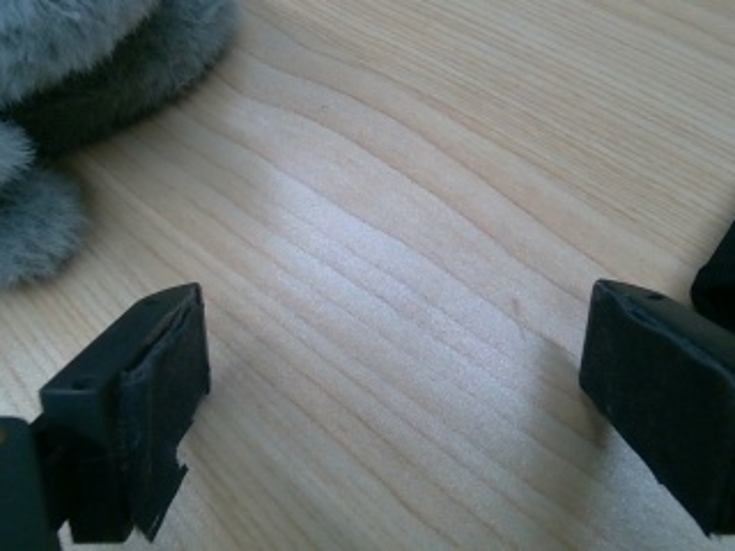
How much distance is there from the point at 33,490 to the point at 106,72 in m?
0.108

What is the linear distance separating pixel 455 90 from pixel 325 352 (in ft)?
0.294

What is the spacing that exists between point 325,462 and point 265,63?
0.384ft

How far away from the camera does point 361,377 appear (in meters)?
0.104

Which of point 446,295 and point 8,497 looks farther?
point 446,295

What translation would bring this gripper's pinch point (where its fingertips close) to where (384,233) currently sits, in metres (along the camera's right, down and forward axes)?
(-0.001, -0.019, 0.010)

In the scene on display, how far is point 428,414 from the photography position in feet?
0.331

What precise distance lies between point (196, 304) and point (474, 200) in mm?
75

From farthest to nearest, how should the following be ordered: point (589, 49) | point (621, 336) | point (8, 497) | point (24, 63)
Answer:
point (589, 49)
point (24, 63)
point (621, 336)
point (8, 497)

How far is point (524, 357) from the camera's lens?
108mm

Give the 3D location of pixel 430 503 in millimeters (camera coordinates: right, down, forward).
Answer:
(12, 43, 93)

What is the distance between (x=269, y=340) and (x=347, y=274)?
24mm

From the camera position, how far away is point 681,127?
0.145 metres

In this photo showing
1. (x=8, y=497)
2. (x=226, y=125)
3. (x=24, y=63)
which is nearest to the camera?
(x=8, y=497)

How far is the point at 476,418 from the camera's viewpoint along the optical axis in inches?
3.97

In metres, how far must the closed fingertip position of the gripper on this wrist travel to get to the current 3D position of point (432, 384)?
0.018

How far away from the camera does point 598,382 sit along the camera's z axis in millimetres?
91

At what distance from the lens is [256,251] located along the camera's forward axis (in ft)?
0.388

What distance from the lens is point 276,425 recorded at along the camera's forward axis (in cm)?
9.8

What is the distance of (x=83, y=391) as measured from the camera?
0.059 meters

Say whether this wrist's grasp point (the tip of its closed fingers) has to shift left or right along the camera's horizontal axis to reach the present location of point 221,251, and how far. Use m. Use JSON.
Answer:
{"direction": "left", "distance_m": 0.040}

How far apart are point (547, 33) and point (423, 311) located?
11.1cm

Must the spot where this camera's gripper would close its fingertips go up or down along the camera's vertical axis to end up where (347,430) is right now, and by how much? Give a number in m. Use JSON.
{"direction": "down", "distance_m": 0.022}

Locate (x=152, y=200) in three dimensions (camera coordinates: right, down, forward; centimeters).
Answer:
(-5.4, -1.9, 12.4)

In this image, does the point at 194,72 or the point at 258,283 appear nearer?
the point at 258,283

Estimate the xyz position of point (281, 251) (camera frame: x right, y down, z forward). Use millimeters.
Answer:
(-21, -6, 119)
